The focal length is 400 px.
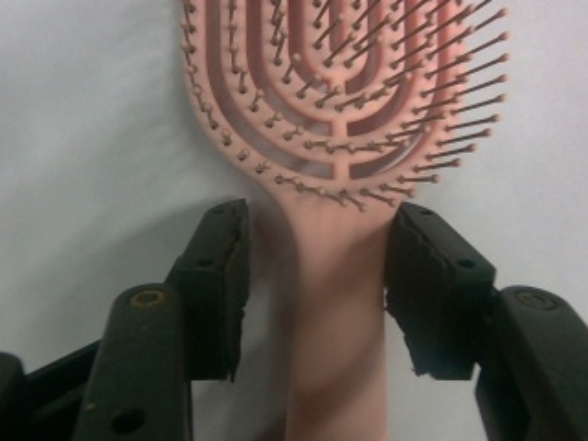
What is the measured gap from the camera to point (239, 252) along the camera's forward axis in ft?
0.26

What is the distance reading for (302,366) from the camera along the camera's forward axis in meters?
0.09

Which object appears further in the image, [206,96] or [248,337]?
[248,337]

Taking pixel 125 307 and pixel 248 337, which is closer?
pixel 125 307

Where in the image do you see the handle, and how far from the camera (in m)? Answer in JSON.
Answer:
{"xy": [337, 351], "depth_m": 0.090}

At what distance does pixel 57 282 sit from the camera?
104mm

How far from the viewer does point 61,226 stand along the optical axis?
0.10m

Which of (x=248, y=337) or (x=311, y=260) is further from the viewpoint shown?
(x=248, y=337)

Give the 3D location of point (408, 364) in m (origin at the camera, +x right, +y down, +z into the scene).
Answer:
(0.035, 0.044, 0.121)

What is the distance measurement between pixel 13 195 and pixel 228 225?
62mm

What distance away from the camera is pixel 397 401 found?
0.12 metres

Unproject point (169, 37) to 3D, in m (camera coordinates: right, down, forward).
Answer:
(-0.032, -0.047, 0.101)

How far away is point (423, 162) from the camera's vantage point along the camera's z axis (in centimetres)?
9.0

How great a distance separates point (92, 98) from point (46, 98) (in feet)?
0.04

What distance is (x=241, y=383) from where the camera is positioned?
11.5 cm

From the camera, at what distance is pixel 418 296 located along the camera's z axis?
0.08 meters

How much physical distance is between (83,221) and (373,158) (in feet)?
0.25
